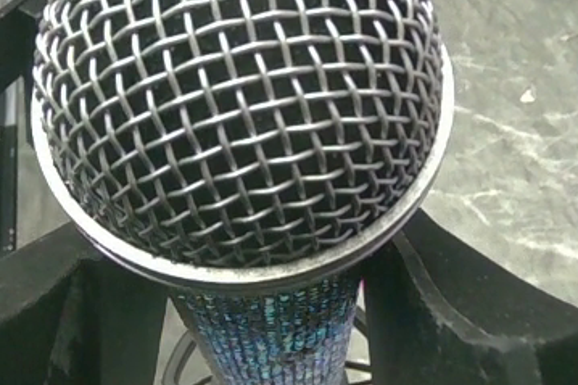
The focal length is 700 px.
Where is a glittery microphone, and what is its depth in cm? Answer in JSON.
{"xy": [239, 118], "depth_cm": 7.4}
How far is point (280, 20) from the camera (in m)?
0.076
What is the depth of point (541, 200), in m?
0.525
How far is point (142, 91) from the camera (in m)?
0.075
